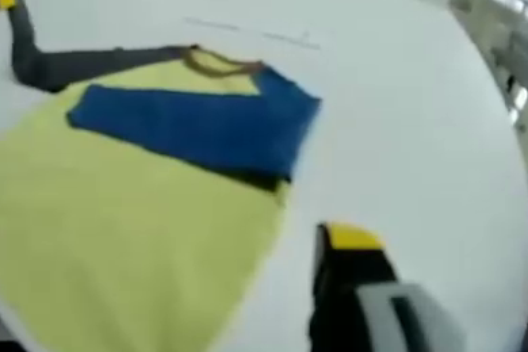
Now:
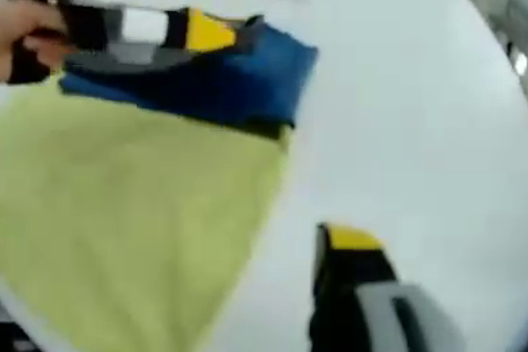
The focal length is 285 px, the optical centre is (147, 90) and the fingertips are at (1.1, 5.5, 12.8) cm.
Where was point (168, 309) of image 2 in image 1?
[161, 341]
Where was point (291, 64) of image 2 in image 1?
[293, 115]
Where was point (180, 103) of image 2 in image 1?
[182, 148]
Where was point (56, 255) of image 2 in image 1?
[55, 281]
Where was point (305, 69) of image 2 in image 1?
[306, 121]
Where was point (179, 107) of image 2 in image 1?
[180, 152]
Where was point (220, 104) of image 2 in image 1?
[219, 152]
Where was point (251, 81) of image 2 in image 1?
[252, 131]
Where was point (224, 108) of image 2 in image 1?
[223, 156]
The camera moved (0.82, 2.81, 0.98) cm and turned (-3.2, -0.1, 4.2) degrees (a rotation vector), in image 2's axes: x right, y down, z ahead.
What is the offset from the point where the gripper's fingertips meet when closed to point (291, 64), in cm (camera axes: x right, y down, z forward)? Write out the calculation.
Same point in image 1: (293, 115)
Lens distortion: too large to triangulate
Depth by eye ≈ 30.1 cm
Right of the camera ≈ 16.8 cm
Down from the camera ≈ -3.1 cm
Offset = (right, down, depth) − fingertips = (16.8, -3.1, 30.1) − (1.1, 5.5, 12.8) = (15.7, -8.6, 17.3) cm
Between the fingers? no
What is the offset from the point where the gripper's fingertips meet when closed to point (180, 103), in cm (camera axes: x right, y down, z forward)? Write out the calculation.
Same point in image 1: (182, 148)
Lens distortion: small
Corrected for the turn = (182, 148) rotated by (3.2, 0.1, -4.2) degrees = (186, 129)
Parallax in y = 129 − 103 = 26 px
Pixels from centre = 129 − 90 = 39 px
Depth = (focal length × move down − pixels from centre × move ahead) ÷ parallax = (285 × 2.81 − 39 × 0.98) ÷ 26 = (800.85 − 38.22) ÷ 26 = 762.63 ÷ 26 = 29.3 cm
Right of the camera = (x − centre x) × depth ÷ focal length = (180 − 147) × 29.3 ÷ 285 = 3.4 cm
Down from the camera = (y − centre y) × depth ÷ focal length = (103 − 90) × 29.3 ÷ 285 = 1.3 cm
Offset = (right, down, depth) − fingertips = (3.4, 1.3, 29.3) − (1.1, 5.5, 12.8) = (2.3, -4.2, 16.5) cm
Between the fingers? no
